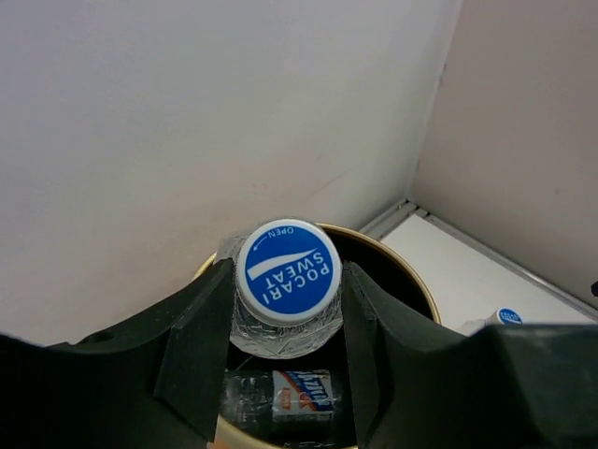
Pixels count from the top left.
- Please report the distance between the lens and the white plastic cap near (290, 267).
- 139 millimetres.
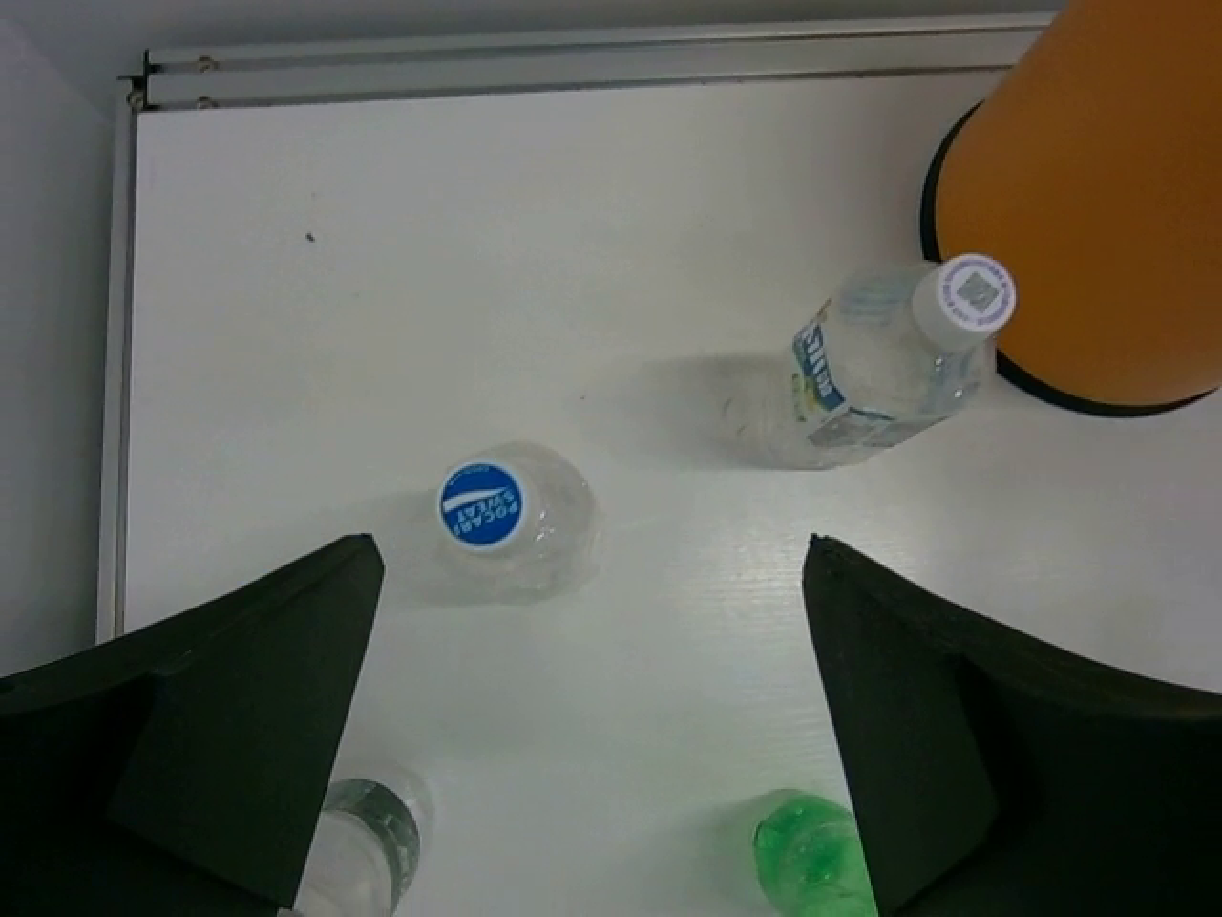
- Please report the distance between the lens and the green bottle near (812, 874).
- 318 millimetres.
